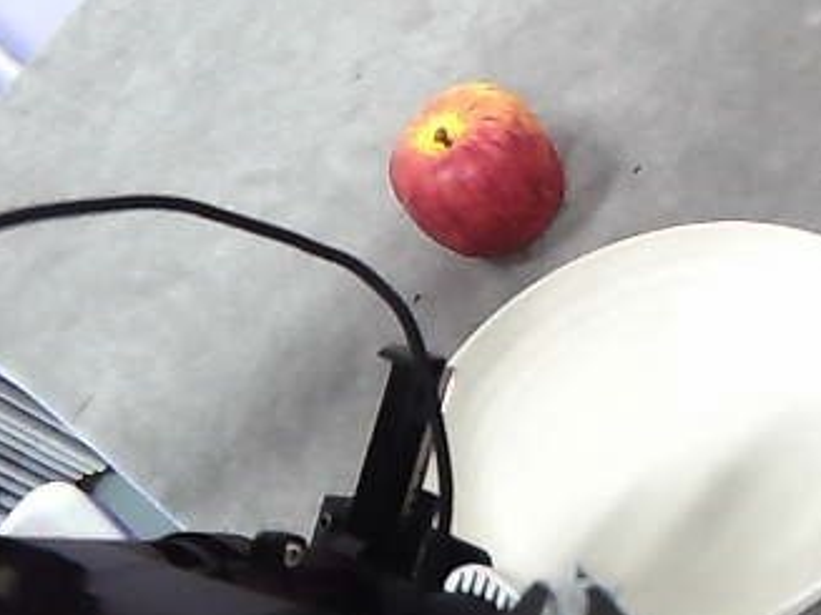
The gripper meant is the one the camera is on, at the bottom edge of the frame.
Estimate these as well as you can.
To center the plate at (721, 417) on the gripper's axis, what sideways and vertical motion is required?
right 5.7 centimetres, down 9.8 centimetres
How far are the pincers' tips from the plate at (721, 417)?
31.2 centimetres
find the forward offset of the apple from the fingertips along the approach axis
37.0 centimetres
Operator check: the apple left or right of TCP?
left
